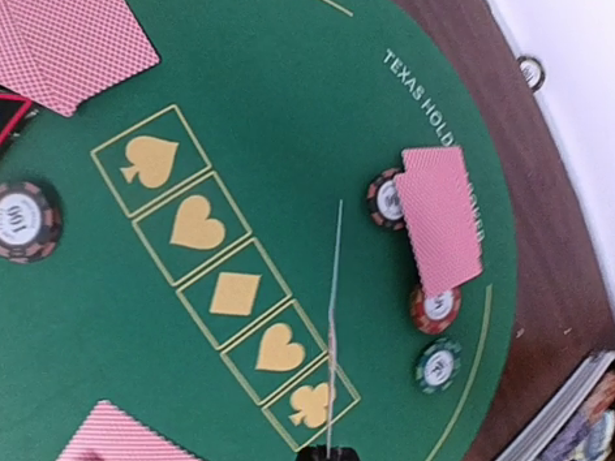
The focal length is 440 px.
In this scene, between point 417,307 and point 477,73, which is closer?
point 417,307

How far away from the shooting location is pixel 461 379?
328 millimetres

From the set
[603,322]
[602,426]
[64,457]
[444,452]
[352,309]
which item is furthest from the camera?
[603,322]

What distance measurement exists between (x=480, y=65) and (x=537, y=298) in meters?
0.22

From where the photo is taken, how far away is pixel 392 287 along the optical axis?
29.9cm

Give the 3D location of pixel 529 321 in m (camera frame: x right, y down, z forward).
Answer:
(0.205, 0.084, 0.369)

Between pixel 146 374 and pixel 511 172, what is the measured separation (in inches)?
12.90

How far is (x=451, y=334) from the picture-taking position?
322mm

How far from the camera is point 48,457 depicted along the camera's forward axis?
0.659ft

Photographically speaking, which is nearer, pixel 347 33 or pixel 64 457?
pixel 64 457

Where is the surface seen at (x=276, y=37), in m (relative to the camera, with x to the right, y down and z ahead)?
(-0.020, -0.124, 0.265)

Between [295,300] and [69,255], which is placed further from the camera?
[295,300]

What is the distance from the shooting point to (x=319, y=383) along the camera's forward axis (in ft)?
0.90

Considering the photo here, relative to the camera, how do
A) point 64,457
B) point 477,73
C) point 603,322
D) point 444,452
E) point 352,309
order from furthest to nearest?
point 603,322, point 477,73, point 444,452, point 352,309, point 64,457

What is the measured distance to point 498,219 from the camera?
1.136 feet

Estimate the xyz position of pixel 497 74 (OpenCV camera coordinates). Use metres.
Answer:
(0.170, -0.141, 0.357)

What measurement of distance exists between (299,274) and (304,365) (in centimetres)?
5.8

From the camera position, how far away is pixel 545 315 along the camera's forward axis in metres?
0.38

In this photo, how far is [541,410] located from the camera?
382mm

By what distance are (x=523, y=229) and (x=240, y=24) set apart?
0.952 feet

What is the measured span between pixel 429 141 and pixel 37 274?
27.4cm

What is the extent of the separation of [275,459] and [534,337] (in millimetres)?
266

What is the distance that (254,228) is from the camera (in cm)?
25.8
